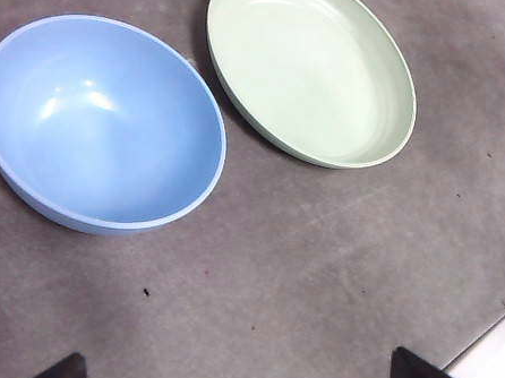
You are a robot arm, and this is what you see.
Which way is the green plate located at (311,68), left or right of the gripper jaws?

right

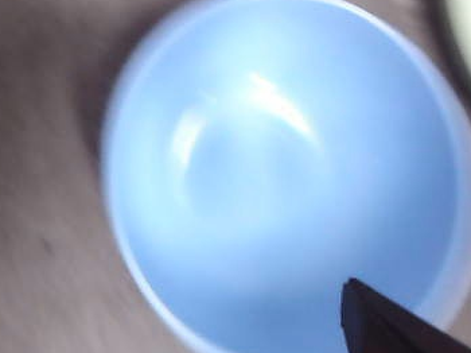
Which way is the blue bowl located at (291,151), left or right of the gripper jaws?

right

